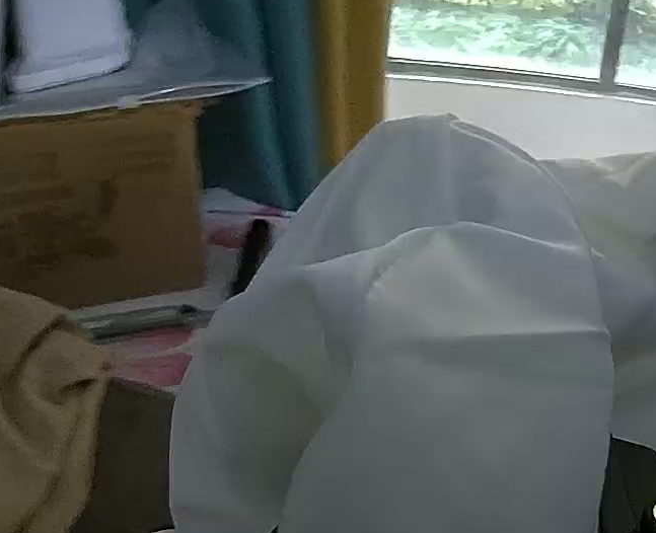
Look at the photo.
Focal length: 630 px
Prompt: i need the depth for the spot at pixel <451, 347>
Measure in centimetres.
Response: 8.1

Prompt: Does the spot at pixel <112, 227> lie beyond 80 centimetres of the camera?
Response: no

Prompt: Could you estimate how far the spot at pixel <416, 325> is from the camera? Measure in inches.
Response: 3.3

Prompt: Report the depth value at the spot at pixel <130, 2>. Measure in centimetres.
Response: 45.7

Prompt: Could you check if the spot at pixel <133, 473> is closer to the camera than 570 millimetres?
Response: yes

